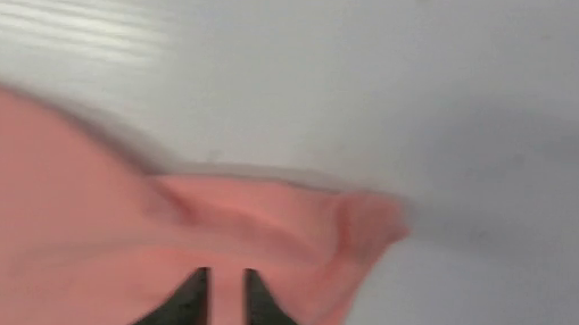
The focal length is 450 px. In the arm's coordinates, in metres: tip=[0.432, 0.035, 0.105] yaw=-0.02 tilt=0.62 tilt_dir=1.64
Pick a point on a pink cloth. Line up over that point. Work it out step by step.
Pink cloth: at (19, 238)
Spot straight below the gripper: (243, 221)
Gap right in the image ≈ -0.118 m
Gap up in the image ≈ -0.010 m
Image right, in the arm's axes = (cos(yaw), sin(yaw)) = (cos(-0.02), sin(-0.02)) = (1.000, -0.020)
Image up, in the arm's axes = (-sin(yaw), cos(yaw)) = (0.020, 1.000)
Move = gap right × image right + gap up × image up = -0.118 × (1.000, -0.020) + (-0.010) × (0.020, 1.000) = (-0.118, -0.008) m
New position = tip + move = (0.432, 0.035) + (-0.118, -0.008) = (0.314, 0.027) m
Length of the move = √((-0.118)² + (-0.008)²) = 0.118 m
Lined up before moving (within 0.02 m)? 0.118 ≥ 0.02, so no
